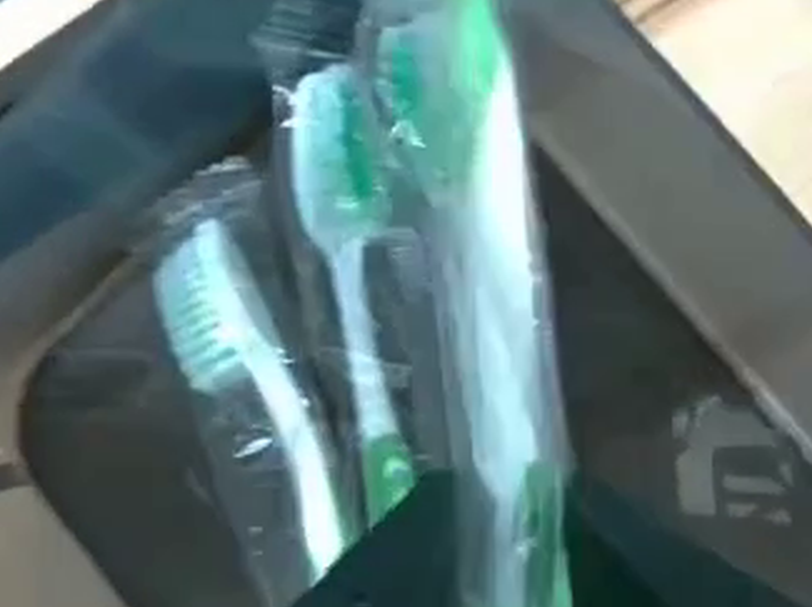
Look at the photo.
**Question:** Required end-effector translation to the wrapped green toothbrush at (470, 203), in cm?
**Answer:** left by 1cm / up by 4cm / forward by 2cm

